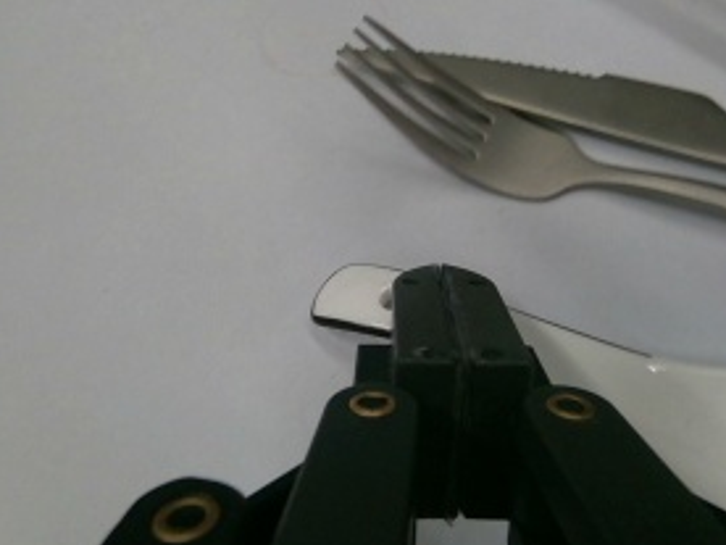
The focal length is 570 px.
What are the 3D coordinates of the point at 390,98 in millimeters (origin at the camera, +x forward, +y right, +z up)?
(154, 8, 47)

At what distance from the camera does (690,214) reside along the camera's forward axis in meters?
0.12

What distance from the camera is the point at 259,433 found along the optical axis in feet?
0.39

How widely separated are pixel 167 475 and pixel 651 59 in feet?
0.51

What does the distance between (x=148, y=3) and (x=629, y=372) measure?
0.18 meters

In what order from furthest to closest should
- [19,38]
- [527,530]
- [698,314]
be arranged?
[19,38], [698,314], [527,530]

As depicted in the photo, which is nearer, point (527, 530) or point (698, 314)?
point (527, 530)

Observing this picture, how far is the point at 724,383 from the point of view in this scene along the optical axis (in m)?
0.09

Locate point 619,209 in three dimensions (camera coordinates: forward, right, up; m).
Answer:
(0.129, 0.059, 0.014)

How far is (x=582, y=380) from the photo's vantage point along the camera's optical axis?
9.2cm

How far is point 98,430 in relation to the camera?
0.12 meters

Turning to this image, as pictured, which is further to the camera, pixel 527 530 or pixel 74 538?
pixel 74 538

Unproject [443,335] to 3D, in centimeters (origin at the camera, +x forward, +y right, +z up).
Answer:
(8.0, 1.1, -0.9)

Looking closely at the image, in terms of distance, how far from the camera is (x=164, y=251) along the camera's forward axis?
144 mm

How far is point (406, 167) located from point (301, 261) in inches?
1.41

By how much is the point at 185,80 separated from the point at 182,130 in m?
0.02

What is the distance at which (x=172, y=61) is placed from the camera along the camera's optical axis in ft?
0.57

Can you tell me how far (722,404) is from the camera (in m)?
0.09

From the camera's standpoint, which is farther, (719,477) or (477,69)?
(477,69)

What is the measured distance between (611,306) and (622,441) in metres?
0.06

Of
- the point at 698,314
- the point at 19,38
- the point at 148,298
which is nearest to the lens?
the point at 698,314

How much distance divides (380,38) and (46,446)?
5.31 inches

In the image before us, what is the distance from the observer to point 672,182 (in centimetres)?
12.7
